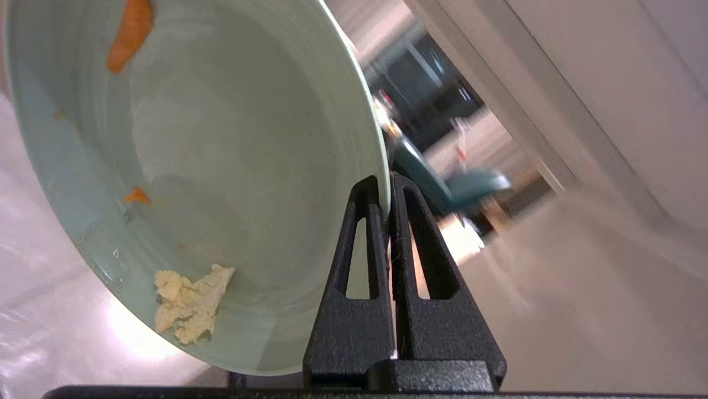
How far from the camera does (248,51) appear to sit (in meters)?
0.148

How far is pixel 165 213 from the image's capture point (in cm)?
20.5

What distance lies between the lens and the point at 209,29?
15.1 centimetres

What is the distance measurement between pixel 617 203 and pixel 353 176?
45.9cm

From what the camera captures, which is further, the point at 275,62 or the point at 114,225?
the point at 114,225

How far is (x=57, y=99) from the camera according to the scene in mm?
181

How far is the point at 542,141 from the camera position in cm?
56.5

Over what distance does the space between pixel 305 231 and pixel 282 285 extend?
0.036 meters

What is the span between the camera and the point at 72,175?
19.4cm

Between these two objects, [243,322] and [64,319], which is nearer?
[243,322]

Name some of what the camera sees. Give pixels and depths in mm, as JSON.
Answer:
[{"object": "dish", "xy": [232, 138], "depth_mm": 177}]

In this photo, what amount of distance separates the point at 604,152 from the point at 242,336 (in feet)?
1.454

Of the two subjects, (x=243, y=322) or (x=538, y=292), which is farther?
(x=538, y=292)

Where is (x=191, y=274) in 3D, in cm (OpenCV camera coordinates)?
(-9.4, 4.1, 20.5)

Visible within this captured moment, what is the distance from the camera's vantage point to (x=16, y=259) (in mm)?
628

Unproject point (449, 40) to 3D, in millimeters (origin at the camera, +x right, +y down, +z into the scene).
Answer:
(145, -248, 542)

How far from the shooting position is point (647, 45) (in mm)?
258

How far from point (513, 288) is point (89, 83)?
0.556 meters
